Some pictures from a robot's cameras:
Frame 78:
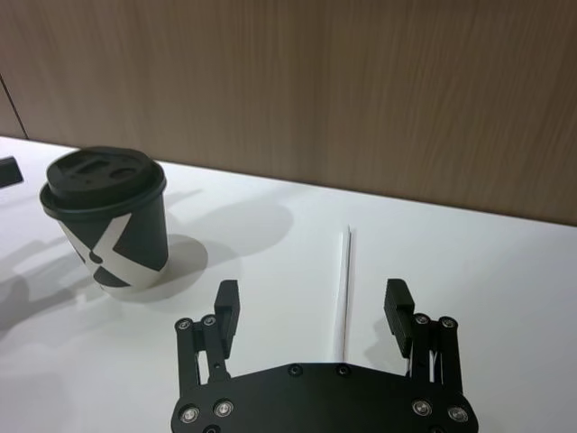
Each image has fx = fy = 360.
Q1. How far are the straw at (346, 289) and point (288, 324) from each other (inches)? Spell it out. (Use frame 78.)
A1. Three inches.

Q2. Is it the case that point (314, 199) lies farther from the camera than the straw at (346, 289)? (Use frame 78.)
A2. Yes.

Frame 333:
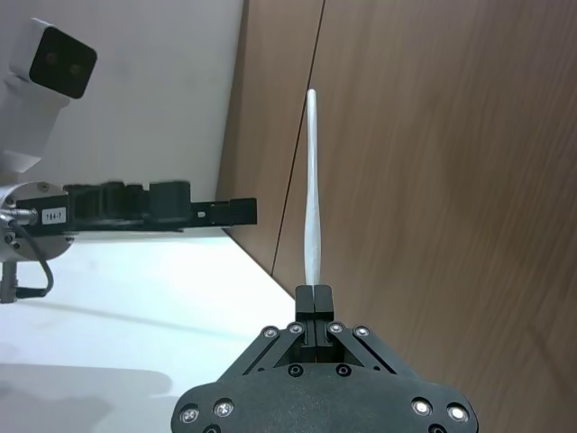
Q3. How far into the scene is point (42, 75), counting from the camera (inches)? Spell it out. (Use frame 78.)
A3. Twenty inches.

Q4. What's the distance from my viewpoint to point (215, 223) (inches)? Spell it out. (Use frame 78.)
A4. Sixteen inches.

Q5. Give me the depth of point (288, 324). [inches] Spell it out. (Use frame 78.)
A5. Twelve inches.

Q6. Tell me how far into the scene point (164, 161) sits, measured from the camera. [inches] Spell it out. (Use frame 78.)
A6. Twenty inches.

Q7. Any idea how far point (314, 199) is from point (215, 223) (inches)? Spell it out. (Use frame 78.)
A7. Five inches.

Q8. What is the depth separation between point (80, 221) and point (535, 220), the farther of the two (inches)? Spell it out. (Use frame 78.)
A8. Six inches.

